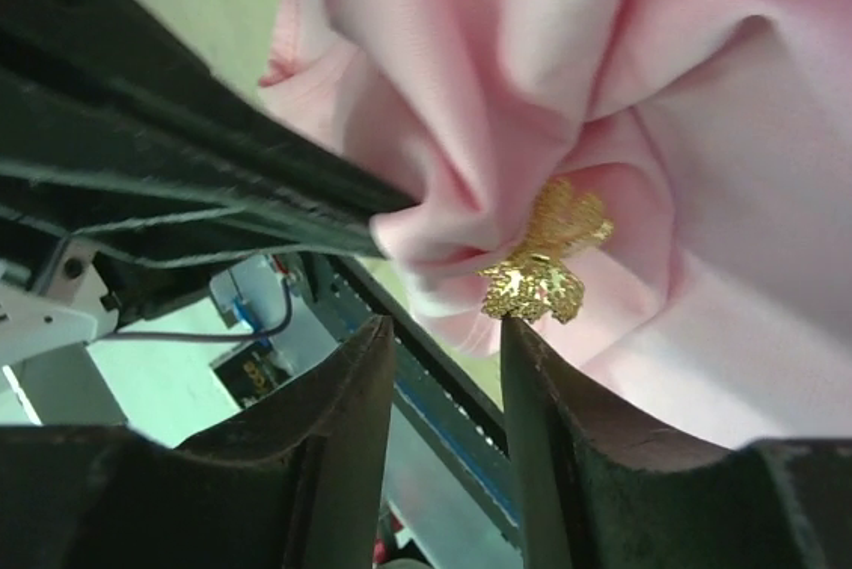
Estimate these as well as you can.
Q: i need the depth for the brooch near (545, 264)
Report lengths in millimeters. Roughly is fine. Reply in plain English.
A: Around 147 mm.
Q: Where does the brooch near (545, 264) sit, left or right, with respect to the gripper? Reply in plain English.
A: Right!
